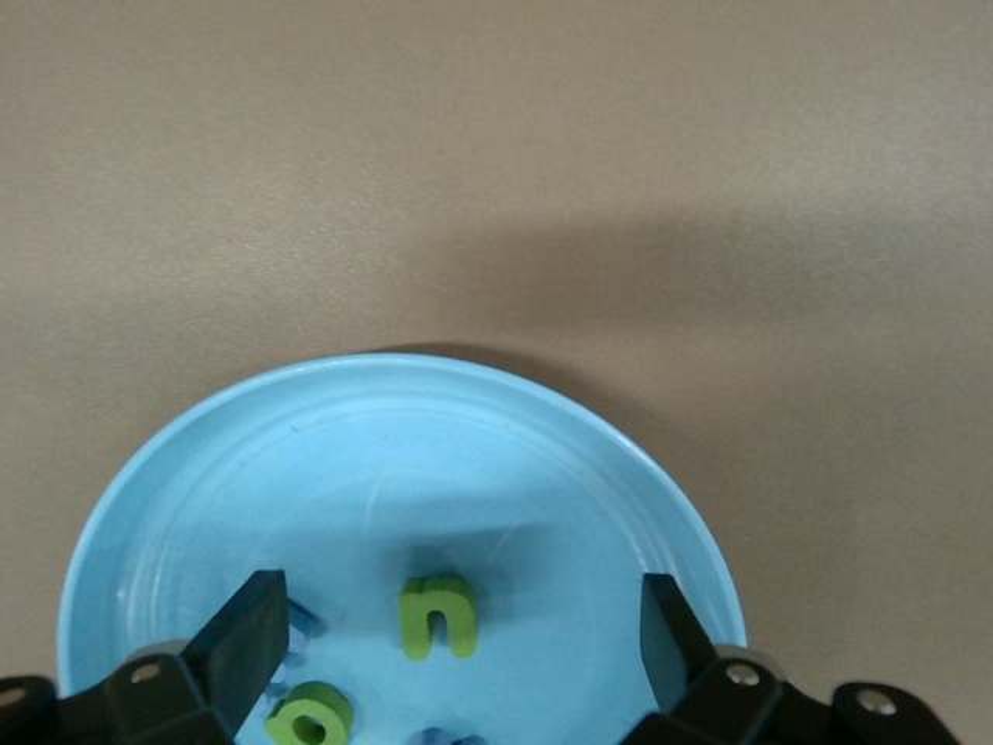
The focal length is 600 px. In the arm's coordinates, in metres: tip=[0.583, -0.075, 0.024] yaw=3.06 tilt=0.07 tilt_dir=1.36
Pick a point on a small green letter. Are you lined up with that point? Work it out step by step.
Small green letter: at (315, 714)
Where the gripper would land: (469, 564)
Gap right in the picture ~ -0.050 m
Gap up in the picture ~ -0.047 m
Picture right, in the arm's axes = (cos(yaw), sin(yaw)) = (cos(3.06), sin(3.06)) = (-0.997, 0.082)
Picture up, in the arm's axes = (-sin(yaw), cos(yaw)) = (-0.082, -0.997)
Move = gap right * picture right + gap up * picture up = -0.050 * (-0.997, 0.082) + (-0.047) * (-0.082, -0.997) = (0.054, 0.043) m
Goal = tip + move = (0.583, -0.075) + (0.054, 0.043) = (0.637, -0.032) m
Length of the move = sqrt(0.054**2 + 0.043**2) = 0.069 m
Lined up (within 0.02 m)? 0.069 >= 0.02, so no
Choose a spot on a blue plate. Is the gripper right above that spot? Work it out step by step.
Blue plate: at (357, 474)
Where the gripper would land: (469, 564)
Gap right in the picture ~ -0.033 m
Gap up in the picture ~ 0.030 m
Picture right, in the arm's axes = (cos(yaw), sin(yaw)) = (cos(3.06), sin(3.06)) = (-0.997, 0.082)
Picture up, in the arm's axes = (-sin(yaw), cos(yaw)) = (-0.082, -0.997)
Move = gap right * picture right + gap up * picture up = -0.033 * (-0.997, 0.082) + 0.030 * (-0.082, -0.997) = (0.030, -0.033) m
Goal = tip + move = (0.583, -0.075) + (0.030, -0.033) = (0.613, -0.108) m
Length of the move = sqrt(0.030**2 + (-0.033)**2) = 0.045 m
Lined up (within 0.02 m)? 0.045 >= 0.02, so no
